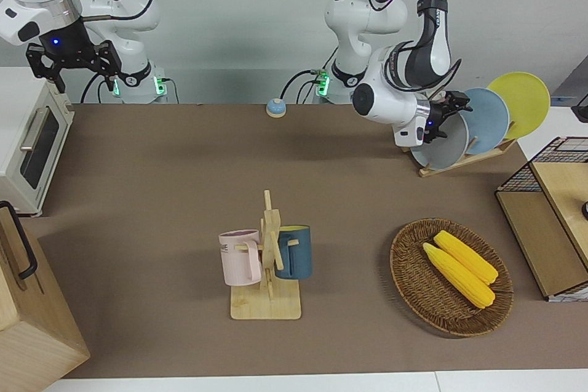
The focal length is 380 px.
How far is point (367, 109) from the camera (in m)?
0.839
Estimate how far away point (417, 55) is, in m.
0.767
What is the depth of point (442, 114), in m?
0.954
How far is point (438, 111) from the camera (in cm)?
92.7
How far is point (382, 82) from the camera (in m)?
0.838
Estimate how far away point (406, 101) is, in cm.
85.7
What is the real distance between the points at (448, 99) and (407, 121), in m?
0.142
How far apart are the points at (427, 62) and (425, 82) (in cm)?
4.4
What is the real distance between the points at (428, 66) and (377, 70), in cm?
11.0
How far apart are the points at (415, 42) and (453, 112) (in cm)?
26.7
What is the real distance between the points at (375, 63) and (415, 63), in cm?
10.5
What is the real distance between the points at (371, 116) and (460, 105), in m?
0.284
